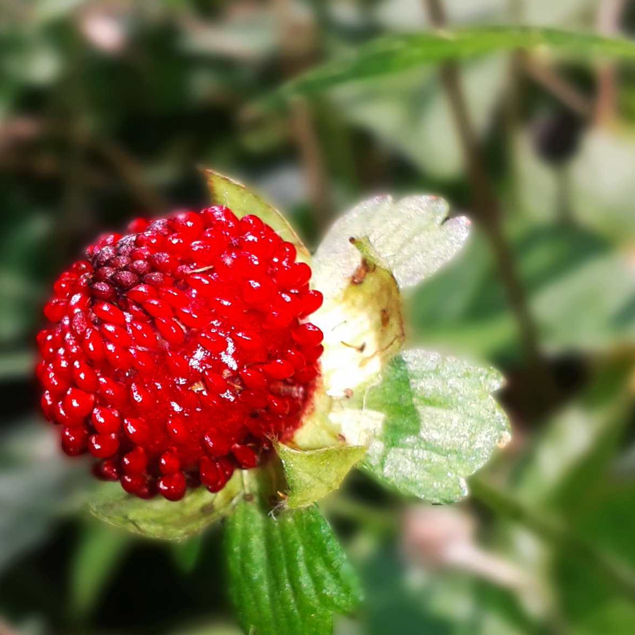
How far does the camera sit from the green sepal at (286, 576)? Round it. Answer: 3 inches.
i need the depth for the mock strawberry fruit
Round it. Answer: 3 inches.
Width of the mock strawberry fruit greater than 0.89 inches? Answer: No.
